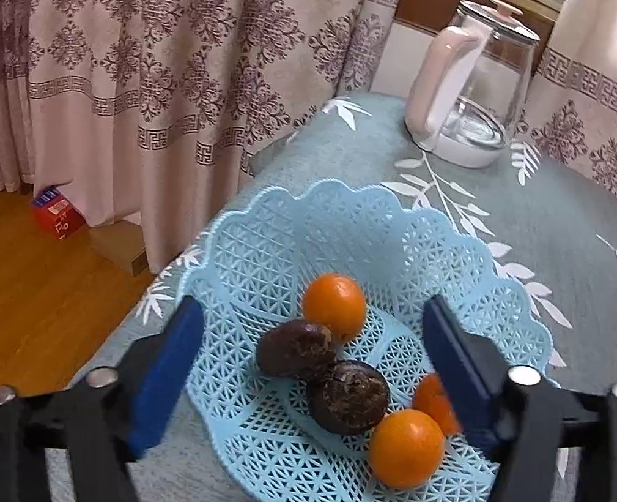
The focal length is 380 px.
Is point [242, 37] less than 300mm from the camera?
no
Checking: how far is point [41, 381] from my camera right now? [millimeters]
748mm
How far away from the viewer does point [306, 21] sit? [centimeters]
54.6cm
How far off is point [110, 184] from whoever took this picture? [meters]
0.964m
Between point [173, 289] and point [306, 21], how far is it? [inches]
20.6in
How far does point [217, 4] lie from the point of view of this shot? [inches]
21.5in
